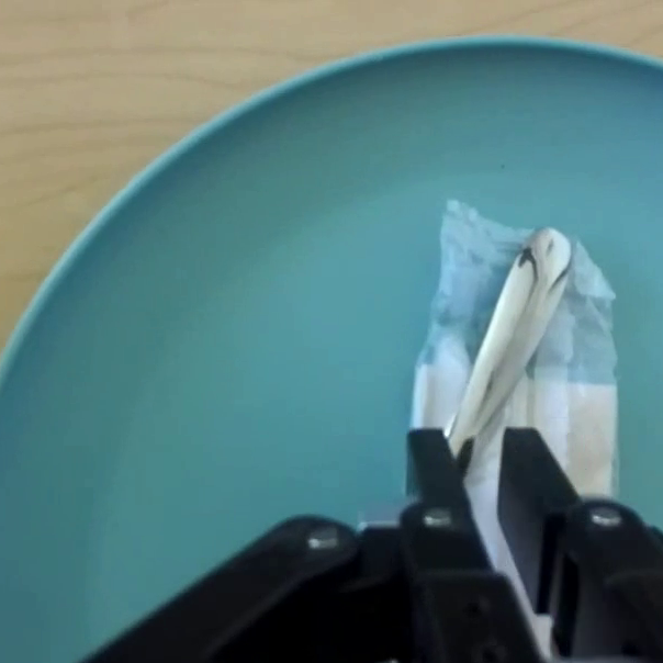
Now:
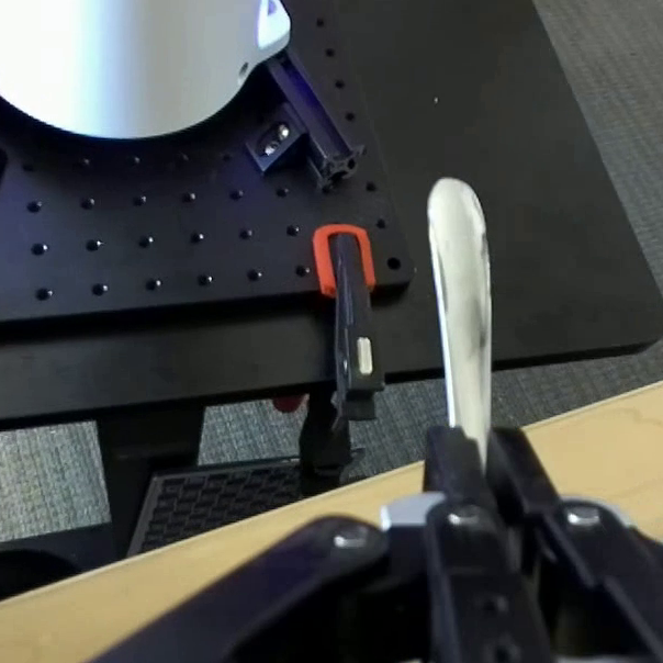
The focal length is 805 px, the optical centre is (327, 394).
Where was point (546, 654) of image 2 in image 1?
on the gripper
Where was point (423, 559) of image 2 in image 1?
on the gripper
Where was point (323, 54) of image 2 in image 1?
out of view
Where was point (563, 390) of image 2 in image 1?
hidden
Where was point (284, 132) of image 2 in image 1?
out of view
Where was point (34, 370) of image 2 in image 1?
out of view
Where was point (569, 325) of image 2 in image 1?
out of view
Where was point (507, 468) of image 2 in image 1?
on the gripper
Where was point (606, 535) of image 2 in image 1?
on the gripper
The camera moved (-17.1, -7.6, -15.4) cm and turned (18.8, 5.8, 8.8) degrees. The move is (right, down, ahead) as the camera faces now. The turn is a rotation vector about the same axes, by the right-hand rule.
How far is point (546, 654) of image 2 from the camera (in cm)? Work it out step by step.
In image 1: it moves with the camera, so can't triangulate
Estimated depth: about 8.9 cm
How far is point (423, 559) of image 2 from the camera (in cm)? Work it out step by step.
In image 1: it moves with the camera, so can't triangulate
Estimated depth: about 12.2 cm
